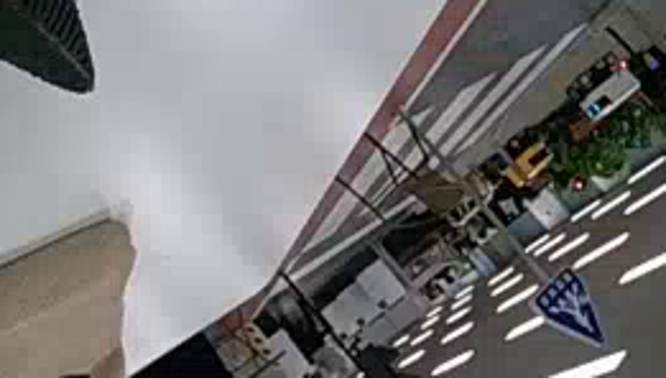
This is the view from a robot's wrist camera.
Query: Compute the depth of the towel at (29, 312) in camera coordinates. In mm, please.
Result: Approximately 402 mm
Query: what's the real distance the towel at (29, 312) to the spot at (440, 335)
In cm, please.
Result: Approximately 957.9 cm
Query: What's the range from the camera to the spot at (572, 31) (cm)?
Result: Approximately 551.5 cm
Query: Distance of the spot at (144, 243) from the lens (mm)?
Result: Approximately 518 mm
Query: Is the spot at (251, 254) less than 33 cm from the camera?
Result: Nope
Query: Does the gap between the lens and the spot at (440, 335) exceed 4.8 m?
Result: Yep
